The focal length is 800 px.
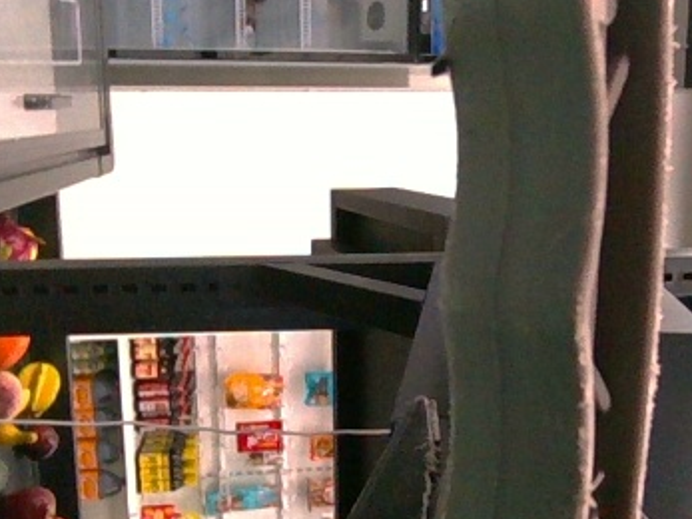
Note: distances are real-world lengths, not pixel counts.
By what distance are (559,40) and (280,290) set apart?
65.1 centimetres

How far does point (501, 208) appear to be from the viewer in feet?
0.202

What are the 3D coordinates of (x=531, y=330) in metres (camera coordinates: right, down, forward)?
(0.014, 0.005, 0.060)

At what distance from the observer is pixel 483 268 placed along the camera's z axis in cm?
6.2

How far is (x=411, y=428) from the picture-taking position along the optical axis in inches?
3.72

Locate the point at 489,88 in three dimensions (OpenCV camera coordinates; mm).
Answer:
(11, -13, 62)

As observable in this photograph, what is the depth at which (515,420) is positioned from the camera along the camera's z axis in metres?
0.060

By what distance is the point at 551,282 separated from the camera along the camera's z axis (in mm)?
60

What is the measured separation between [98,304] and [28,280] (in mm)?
60

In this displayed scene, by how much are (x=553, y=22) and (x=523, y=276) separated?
1.9 centimetres

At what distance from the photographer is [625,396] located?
64 millimetres

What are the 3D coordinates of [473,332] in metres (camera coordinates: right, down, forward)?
(0.010, 0.006, 0.062)

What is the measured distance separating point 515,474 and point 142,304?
0.671 metres

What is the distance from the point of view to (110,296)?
0.701 m

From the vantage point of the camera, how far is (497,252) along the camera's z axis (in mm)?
61

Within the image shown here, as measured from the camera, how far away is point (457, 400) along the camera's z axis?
0.208ft
